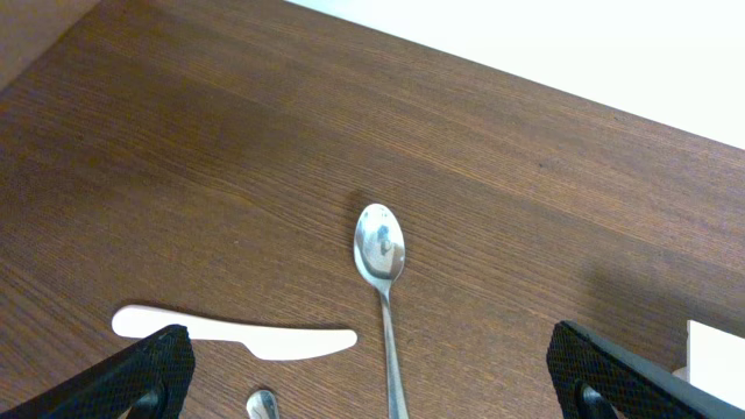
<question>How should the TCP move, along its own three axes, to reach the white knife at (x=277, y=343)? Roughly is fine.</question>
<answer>The fingertips will meet the white knife at (x=277, y=343) after a gripper-frame move of 7 cm left, 14 cm down and 13 cm forward.</answer>
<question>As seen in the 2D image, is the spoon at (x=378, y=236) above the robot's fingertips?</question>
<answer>Yes.</answer>
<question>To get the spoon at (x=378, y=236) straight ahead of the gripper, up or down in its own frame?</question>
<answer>For pointing at the spoon at (x=378, y=236), the required vertical shift in the tool frame is down.</answer>
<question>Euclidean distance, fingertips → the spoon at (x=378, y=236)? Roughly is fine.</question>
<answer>From the end effector fingertips to the spoon at (x=378, y=236) it is 20 cm.</answer>
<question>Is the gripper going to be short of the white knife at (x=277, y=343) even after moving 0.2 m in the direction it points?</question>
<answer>No</answer>
